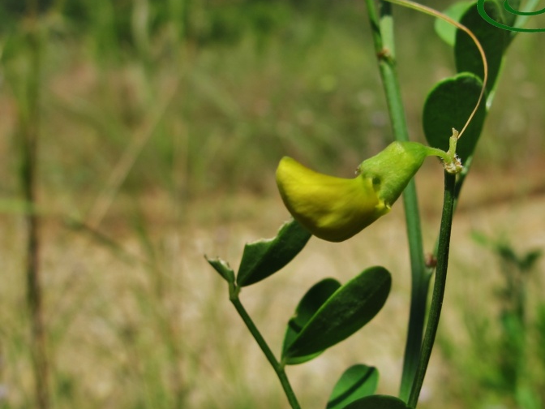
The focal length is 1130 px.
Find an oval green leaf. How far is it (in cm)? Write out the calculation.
Pixel: (342, 313)
Opposite edges: (284, 363), (389, 273)
Span in the image = √((389 − 284)² + (363 − 273)²) = 138 px
Real span ≈ 1.6 cm
Depth = focal length × real span ÷ span in the image = 1130 × 1.6 ÷ 138 = 13.1 cm
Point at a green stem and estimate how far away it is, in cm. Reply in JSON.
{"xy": [418, 380], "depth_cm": 12.4}
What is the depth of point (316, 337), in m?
0.14
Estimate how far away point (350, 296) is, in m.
0.13
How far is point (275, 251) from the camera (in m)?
0.14
